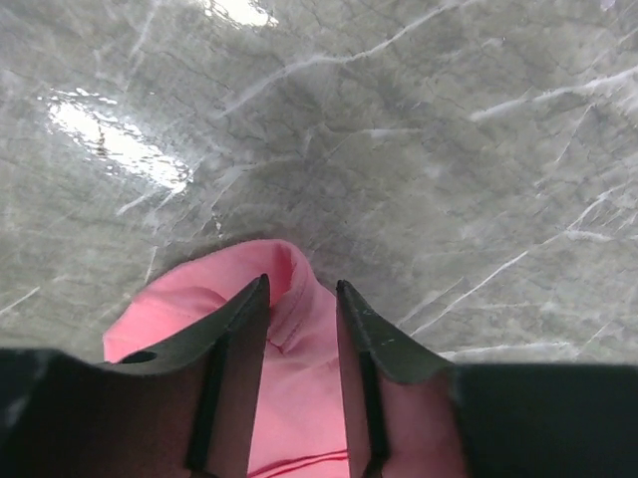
- I want to know how far the spot at pixel x=561, y=347 is from the camera. [meters]
- 0.229 metres
- how far between the spot at pixel x=110, y=60 and the spot at pixel x=598, y=109
[meters]
- 0.199 metres
- How far are the spot at pixel x=29, y=311 and the spot at pixel x=118, y=333 from each other? [meters]
- 0.038 metres
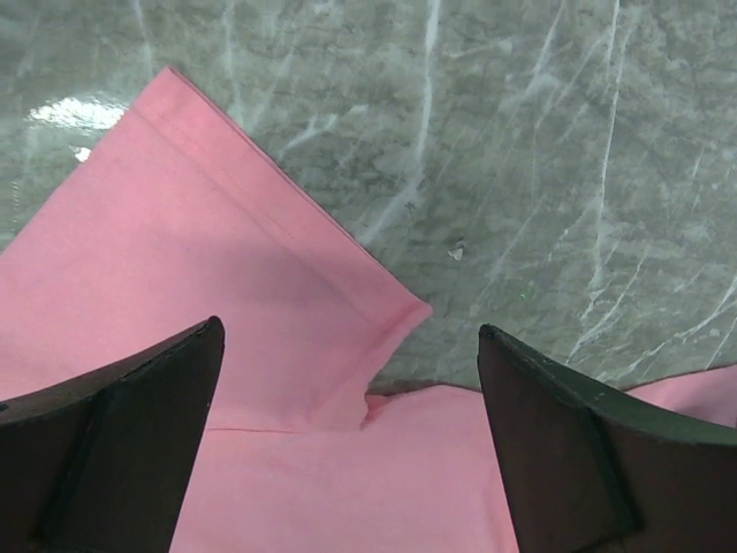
- I want to know how far the spot at pixel x=311, y=422 is from the camera. [meters]
- 0.242 metres
- how far between the spot at pixel x=451, y=224 and the spot at pixel x=173, y=91
[meters]
- 0.143 metres
- How far are the spot at pixel x=122, y=504 and the spot at pixel x=562, y=499 from each other? [meters]
- 0.088 metres
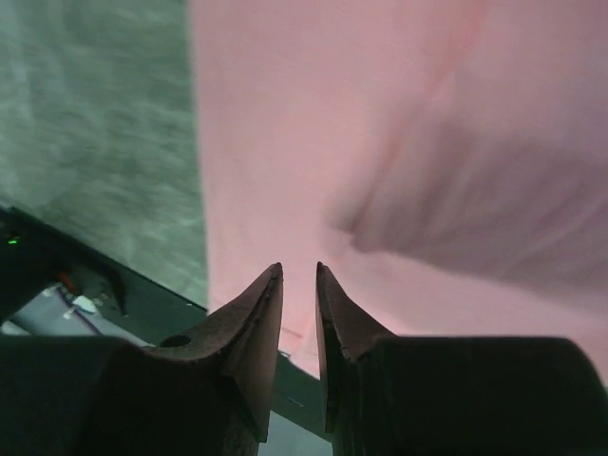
- I want to know how far the spot at pixel x=212, y=183 is from the camera. [meters]
- 0.189 metres
- how far between the spot at pixel x=512, y=76 and the spot at pixel x=329, y=150
[meters]
- 0.066 metres
- How far are the spot at pixel x=102, y=179 and the spot at pixel x=458, y=301 from each other? [meters]
- 0.217 metres
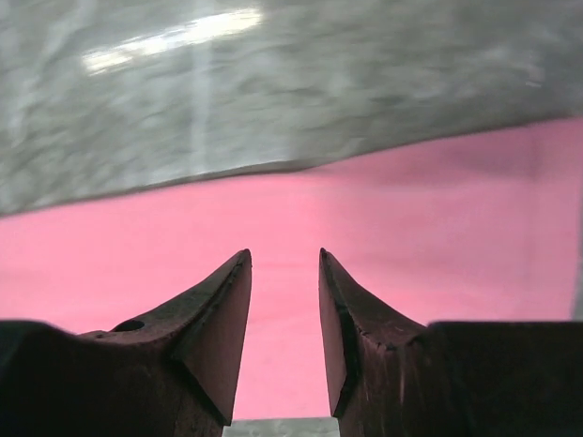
- I want to know how far the spot at pixel x=51, y=27 is from the camera. [meters]
- 0.186 metres
- how far between the spot at pixel x=168, y=240 and the spot at pixel x=51, y=27
[meters]
- 0.129 metres
- How far are the spot at pixel x=198, y=124 and the spot at pixel x=487, y=316 from each other? [meters]
- 0.206 metres
